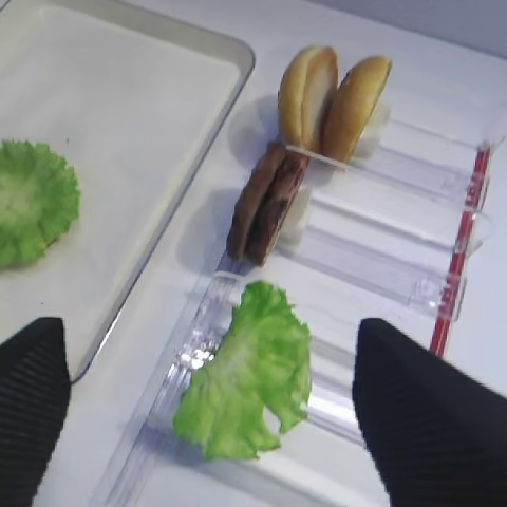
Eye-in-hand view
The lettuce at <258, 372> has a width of 6.5 cm.
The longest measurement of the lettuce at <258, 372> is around 9.2 cm.
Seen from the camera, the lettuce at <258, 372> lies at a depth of 30.5 cm.
